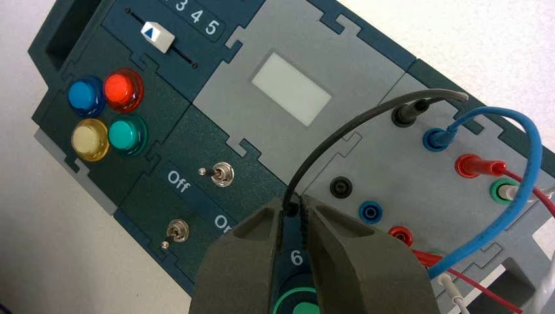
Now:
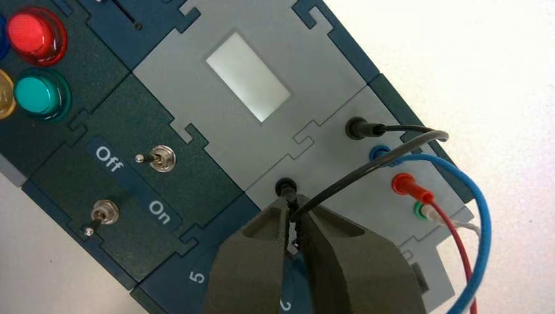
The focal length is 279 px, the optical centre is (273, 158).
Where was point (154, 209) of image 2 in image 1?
[219, 223]
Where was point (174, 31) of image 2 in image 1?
[222, 62]
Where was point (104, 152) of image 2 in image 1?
[174, 175]
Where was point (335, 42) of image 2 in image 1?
[366, 41]
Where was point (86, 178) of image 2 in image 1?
[161, 201]
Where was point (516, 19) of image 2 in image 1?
out of view
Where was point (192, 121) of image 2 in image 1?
[244, 136]
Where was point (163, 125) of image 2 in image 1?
[220, 143]
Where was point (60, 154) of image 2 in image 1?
[140, 182]
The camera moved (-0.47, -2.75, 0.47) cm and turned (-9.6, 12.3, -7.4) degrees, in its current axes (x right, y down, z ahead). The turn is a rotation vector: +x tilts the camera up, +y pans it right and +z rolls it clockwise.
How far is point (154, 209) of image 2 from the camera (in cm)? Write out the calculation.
Match in image 1: (219, 223)
Lens distortion: small
With the camera's turn undone = (219, 223) rotated by (9.6, -12.3, 7.4) degrees = (150, 166)
Parallax in y = 166 - 209 = -43 px
Pixels from centre = 166 - 158 = 8 px
Depth = (focal length * move down - pixels from centre * move ahead) / parallax = (279 * (-2.75) - 8 * 0.47) / (-43) = (-767.25 - 3.76) / (-43) = -771.01 / (-43) = 17.9 cm
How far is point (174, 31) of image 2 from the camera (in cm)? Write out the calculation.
Match in image 1: (222, 62)
Lens distortion: small
With the camera's turn undone = (222, 62) rotated by (9.6, -12.3, 7.4) degrees = (168, -14)
Parallax in y = -14 - 31 = -45 px
Pixels from centre = -14 - 158 = -172 px
Depth = (focal length * move down - pixels from centre * move ahead) / parallax = (279 * (-2.75) - (-172) * 0.47) / (-45) = (-767.25 - (-80.84)) / (-45) = -686.41 / (-45) = 15.3 cm
